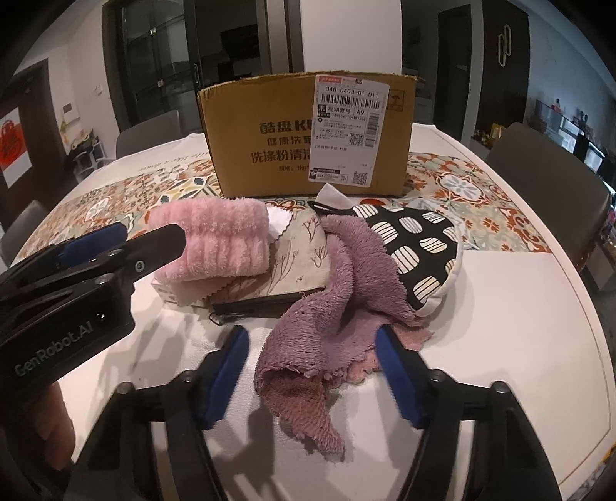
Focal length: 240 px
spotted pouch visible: yes
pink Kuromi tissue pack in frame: no
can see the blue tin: no
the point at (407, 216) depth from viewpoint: 16.2cm
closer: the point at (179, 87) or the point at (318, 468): the point at (318, 468)
